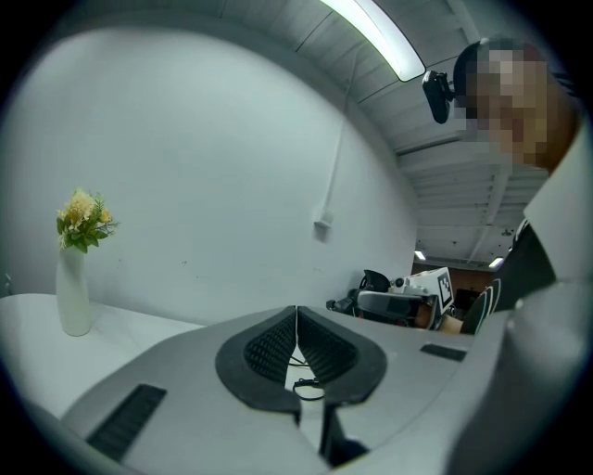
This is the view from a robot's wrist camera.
Input: Tell me the distance from the viewpoint to pixel (361,140). Reply in plain English.
Output: 38 in from the camera.
Input: Tell me the distance from the viewpoint to pixel (189,297). Reply in plain English.
Output: 16 in from the camera.
Input: Tell me the distance from the viewpoint to pixel (181,320). Reply in plain English.
Output: 15 in from the camera.
Input: Tell me the distance from the viewpoint to pixel (423,237). Reply in plain English.
Output: 128 in from the camera.
Input: Tell me the distance from the viewpoint to pixel (349,270). Reply in plain English.
Output: 34 in from the camera.
Input: Tell me the distance from the viewpoint to pixel (341,141). Reply in plain English.
Output: 32 in from the camera.
